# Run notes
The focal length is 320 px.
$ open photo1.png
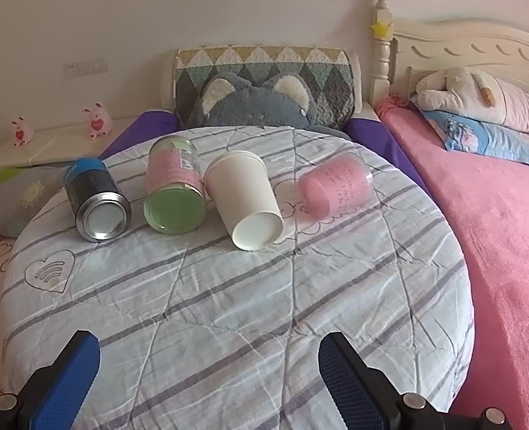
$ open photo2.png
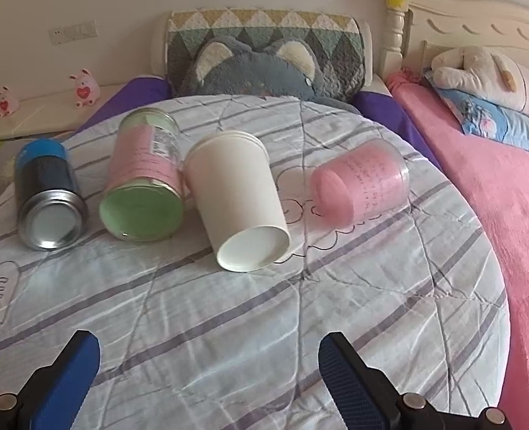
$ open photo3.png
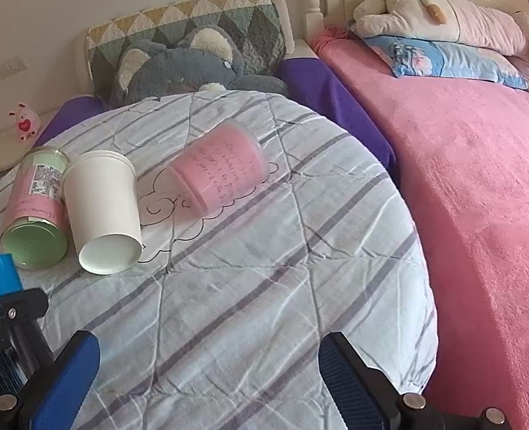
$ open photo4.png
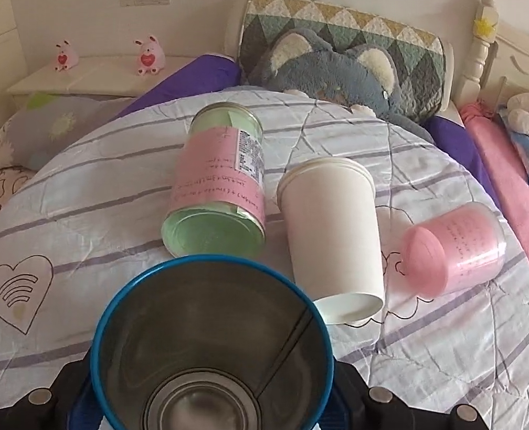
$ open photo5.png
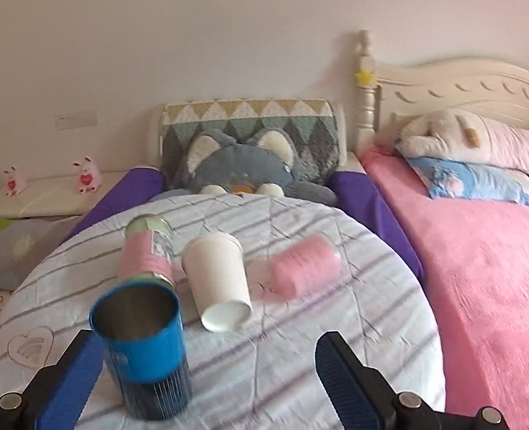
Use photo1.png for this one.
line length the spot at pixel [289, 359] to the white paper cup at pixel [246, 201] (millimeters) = 153
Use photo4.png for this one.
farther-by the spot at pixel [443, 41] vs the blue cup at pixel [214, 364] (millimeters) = 765
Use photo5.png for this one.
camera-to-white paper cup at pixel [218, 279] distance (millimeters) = 321
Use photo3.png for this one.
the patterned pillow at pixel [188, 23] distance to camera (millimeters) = 922
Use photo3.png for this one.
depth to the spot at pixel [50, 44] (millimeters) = 998
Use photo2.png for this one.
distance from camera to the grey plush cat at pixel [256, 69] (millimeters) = 890
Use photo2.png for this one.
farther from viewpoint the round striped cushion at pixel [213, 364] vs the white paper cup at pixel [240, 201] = white paper cup
